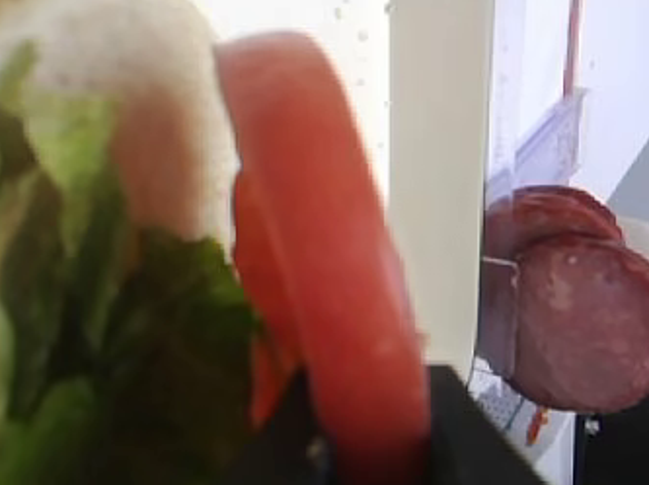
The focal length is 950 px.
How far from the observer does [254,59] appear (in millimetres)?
104

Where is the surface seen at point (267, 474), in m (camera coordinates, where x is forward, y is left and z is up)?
(0.089, 0.005, -0.021)

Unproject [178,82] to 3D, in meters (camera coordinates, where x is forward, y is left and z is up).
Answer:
(0.142, 0.022, 0.024)

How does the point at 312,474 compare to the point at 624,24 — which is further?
the point at 624,24

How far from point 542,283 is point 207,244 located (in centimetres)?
14.9

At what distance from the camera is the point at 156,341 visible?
5.33 inches

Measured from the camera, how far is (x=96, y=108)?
4.23 inches

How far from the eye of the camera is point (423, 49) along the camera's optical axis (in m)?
0.235

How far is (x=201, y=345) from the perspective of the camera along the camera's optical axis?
0.461 ft

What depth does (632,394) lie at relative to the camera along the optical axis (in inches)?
10.66

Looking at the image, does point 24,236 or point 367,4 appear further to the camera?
point 367,4

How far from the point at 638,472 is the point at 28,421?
39.6 cm

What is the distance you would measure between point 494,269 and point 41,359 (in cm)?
18.1

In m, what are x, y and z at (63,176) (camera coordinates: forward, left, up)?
(0.105, 0.028, 0.007)

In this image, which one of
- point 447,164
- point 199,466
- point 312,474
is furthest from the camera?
point 447,164

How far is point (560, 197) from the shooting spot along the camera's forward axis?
276 mm

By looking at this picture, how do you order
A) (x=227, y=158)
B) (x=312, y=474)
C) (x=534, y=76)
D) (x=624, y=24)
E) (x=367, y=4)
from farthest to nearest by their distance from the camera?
1. (x=624, y=24)
2. (x=534, y=76)
3. (x=367, y=4)
4. (x=227, y=158)
5. (x=312, y=474)

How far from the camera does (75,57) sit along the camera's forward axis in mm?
122

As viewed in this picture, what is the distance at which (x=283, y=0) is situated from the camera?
0.618 feet

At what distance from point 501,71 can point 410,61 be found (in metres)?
0.023

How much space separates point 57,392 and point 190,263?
0.032 m

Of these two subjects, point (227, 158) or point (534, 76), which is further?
point (534, 76)
